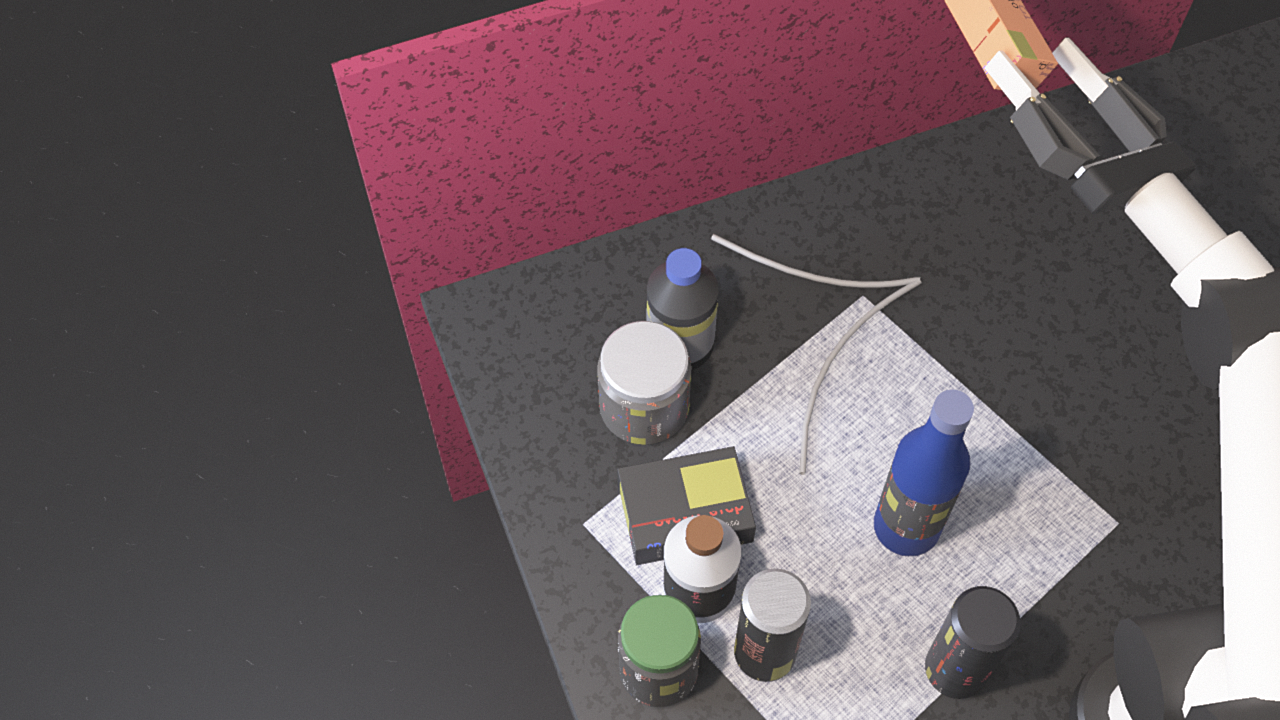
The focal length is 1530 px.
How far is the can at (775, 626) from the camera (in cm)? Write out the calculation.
True size ≈ 5.0 cm
Edge pixels: (739, 617), (802, 633)
Size in the image = sqrt((802 - 739)^2 + (633 - 617)^2) = 65 px
Distance from the camera = focal length * true size / size in the image = 1530 * 5.0 / 65 = 117.7 cm
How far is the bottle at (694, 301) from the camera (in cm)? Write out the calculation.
True size ≈ 5.8 cm
Edge pixels: (667, 326), (716, 282)
Size in the image = sqrt((716 - 667)^2 + (326 - 282)^2) = 66 px
Distance from the camera = focal length * true size / size in the image = 1530 * 5.8 / 66 = 134.5 cm
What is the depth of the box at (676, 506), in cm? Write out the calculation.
True size ≈ 10.7 cm
Edge pixels: (625, 517), (746, 493)
Size in the image = sqrt((746 - 625)^2 + (517 - 493)^2) = 123 px
Distance from the camera = focal length * true size / size in the image = 1530 * 10.7 / 123 = 133.1 cm
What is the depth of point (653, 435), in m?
1.368
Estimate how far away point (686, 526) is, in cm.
123.7
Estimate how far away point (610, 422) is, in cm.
137.4
